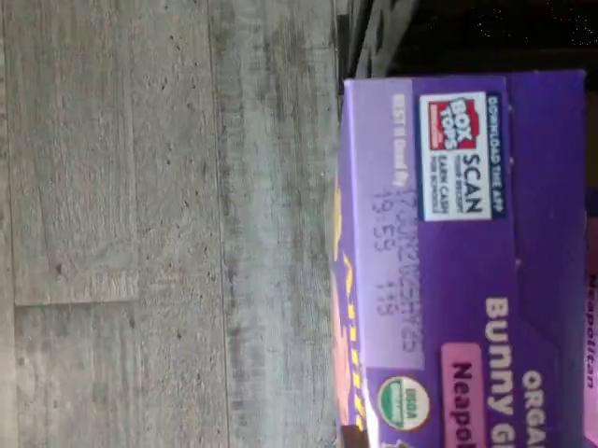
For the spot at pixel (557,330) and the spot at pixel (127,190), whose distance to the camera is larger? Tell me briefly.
The spot at pixel (127,190) sits farther back.
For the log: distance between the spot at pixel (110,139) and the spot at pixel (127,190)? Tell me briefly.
roughly 3.7cm
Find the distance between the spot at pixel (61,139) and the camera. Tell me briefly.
It's 38.7cm away.
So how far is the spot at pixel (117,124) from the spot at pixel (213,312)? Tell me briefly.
roughly 14.4cm
